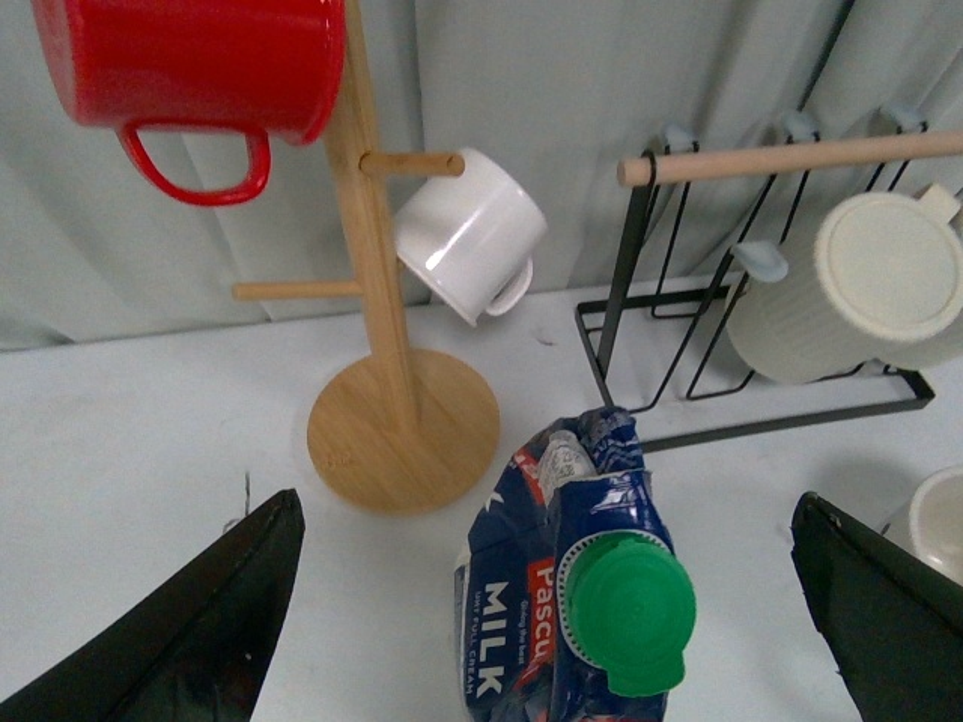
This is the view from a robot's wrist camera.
Getting the TCP in line with the green cap seen at (x=628, y=614) takes twenty-four millimetres right and forty-five millimetres down.
